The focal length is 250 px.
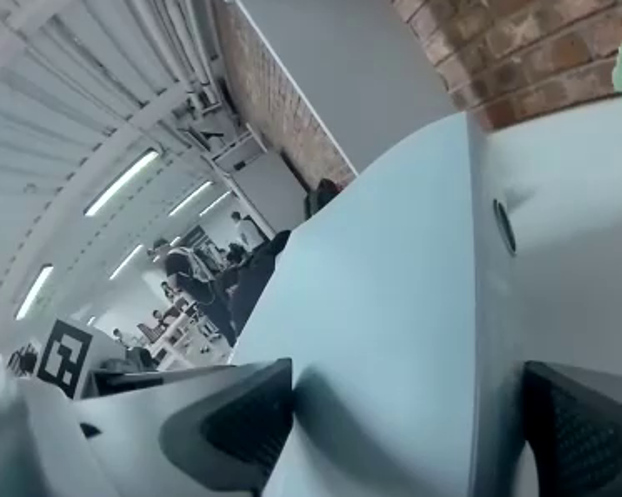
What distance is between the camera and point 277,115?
193.9cm

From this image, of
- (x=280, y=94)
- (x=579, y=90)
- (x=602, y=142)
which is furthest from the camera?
(x=280, y=94)

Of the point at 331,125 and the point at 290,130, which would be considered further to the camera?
the point at 290,130

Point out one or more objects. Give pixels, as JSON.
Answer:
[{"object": "panel", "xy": [377, 326]}]

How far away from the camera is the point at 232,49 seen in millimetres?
1819

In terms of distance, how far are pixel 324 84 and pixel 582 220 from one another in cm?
40.4

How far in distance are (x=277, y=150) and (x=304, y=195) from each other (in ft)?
2.059

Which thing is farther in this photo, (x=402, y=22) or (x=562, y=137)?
(x=402, y=22)

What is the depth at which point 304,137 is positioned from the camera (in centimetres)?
170.9

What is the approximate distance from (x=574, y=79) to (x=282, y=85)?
1.508 meters

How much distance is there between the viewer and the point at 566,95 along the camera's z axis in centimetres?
22.0

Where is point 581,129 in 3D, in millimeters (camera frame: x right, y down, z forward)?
(340, -167, 185)

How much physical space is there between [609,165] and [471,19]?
34.8 cm

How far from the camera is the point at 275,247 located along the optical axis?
176.9cm

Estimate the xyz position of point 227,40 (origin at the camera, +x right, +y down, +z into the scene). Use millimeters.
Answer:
(-802, -1645, 1798)

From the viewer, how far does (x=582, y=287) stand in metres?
0.131

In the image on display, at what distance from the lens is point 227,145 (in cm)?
327.8

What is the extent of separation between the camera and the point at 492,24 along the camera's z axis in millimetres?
256
